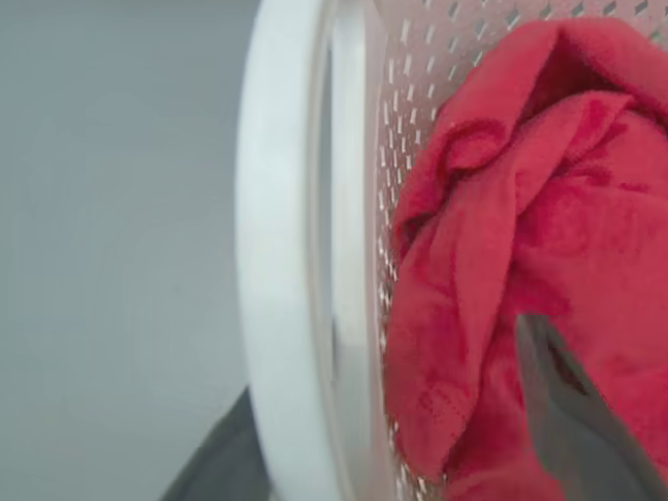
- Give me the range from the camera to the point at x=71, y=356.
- 0.266 m
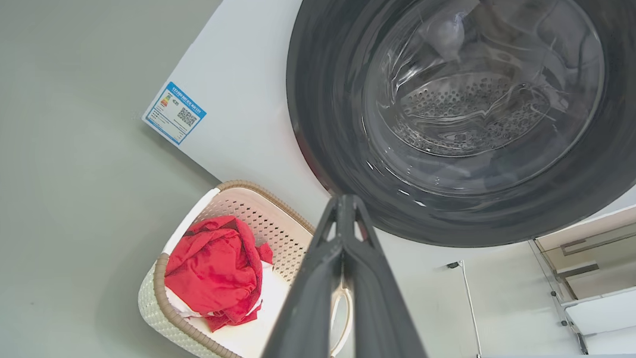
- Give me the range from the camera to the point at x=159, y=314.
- 0.337 m
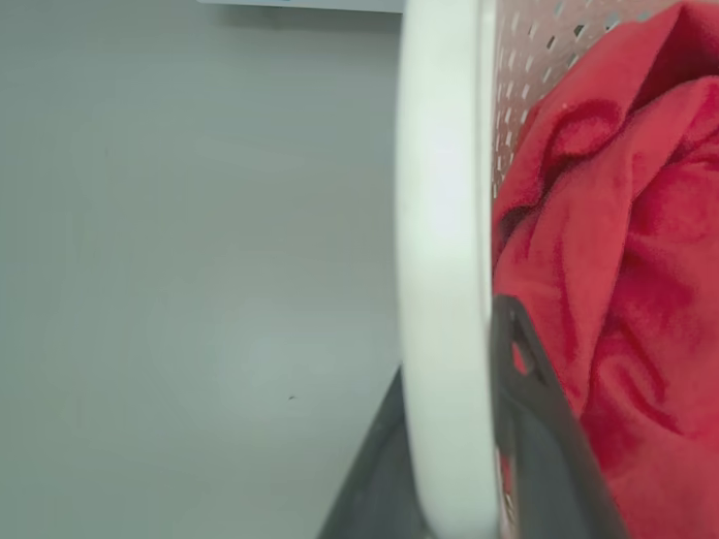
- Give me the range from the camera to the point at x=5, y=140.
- 0.285 m
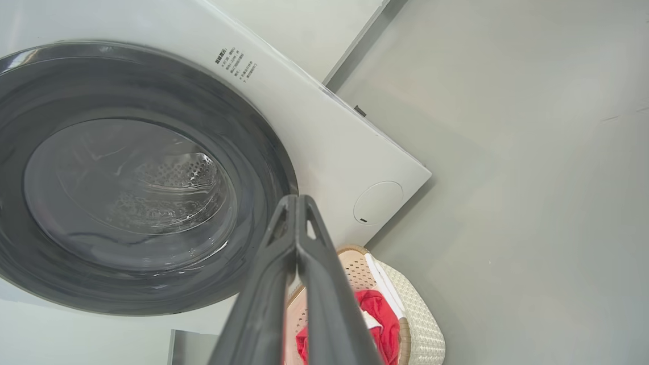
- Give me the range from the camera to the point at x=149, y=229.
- 0.491 m
